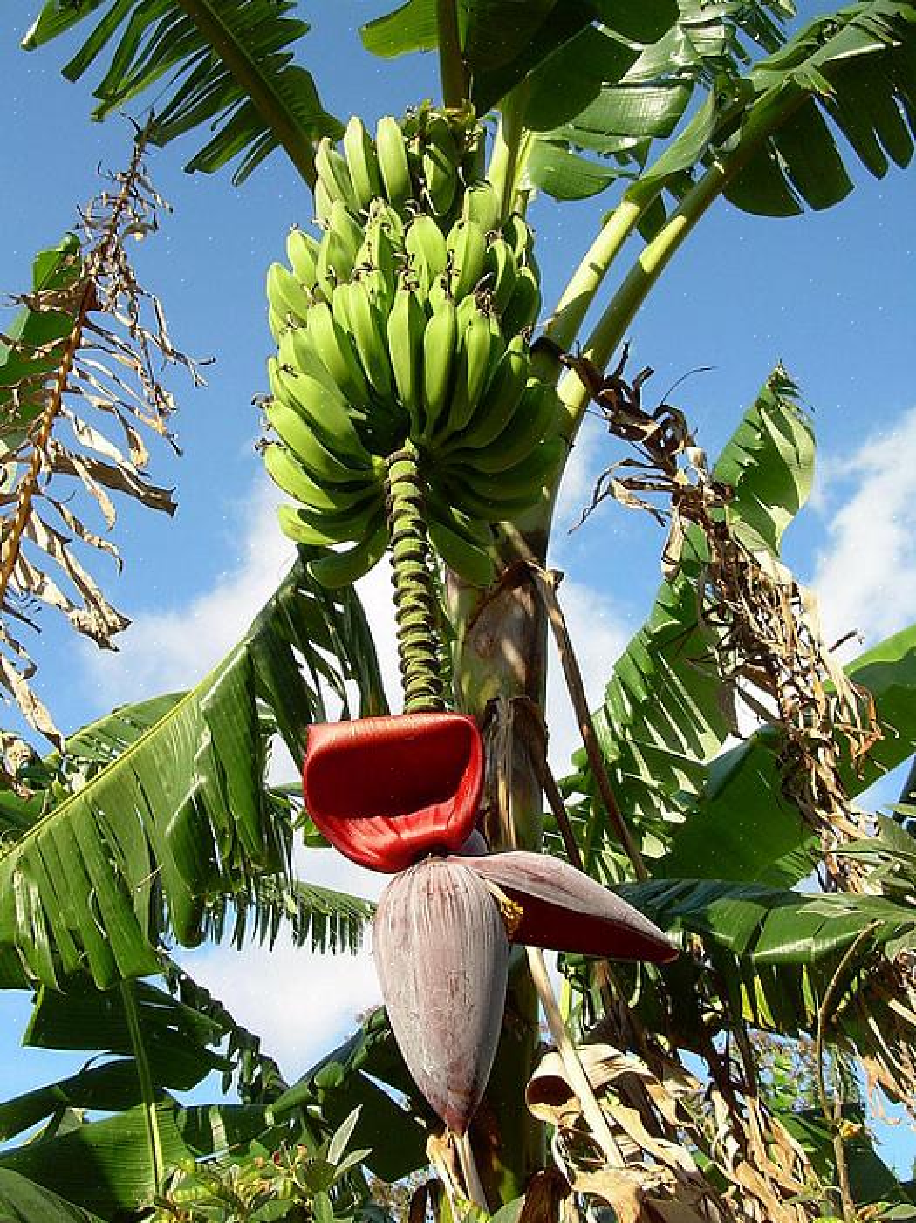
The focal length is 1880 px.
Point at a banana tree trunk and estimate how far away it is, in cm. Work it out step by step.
Position in the image: (491, 700)
Opposite edges: (506, 543), (512, 1197)
Span in pixels = √((512 − 506)² + (1197 − 543)²) = 654 px
Real span ≈ 75.6 cm
Depth = focal length × real span / span in pixels = 1880 × 75.6 / 654 = 217.3 cm
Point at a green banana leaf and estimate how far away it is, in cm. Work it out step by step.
Position in the image: (676, 642)
Opposite edges: (599, 876), (791, 384)
Span in pixels = √((791 − 599)² + (876 − 384)²) = 528 px
Real span ≈ 85.9 cm
Depth = focal length × real span / span in pixels = 1880 × 85.9 / 528 = 305.9 cm
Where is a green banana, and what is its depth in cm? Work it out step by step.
Position in the image: (407, 351)
Opposite edges: (402, 283), (416, 437)
Span in pixels = √((416 − 402)² + (437 − 283)²) = 155 px
Real span ≈ 16.6 cm
Depth = focal length × real span / span in pixels = 1880 × 16.6 / 155 = 201.3 cm
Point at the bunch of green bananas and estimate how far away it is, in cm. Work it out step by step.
Position in the image: (405, 349)
Opposite edges: (377, 559), (405, 126)
Span in pixels = √((405 − 377)² + (559 − 126)²) = 434 px
Real span ≈ 49.2 cm
Depth = focal length × real span / span in pixels = 1880 × 49.2 / 434 = 213.1 cm
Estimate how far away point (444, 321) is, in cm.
202.9
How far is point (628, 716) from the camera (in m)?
3.053
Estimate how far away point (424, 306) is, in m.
2.077
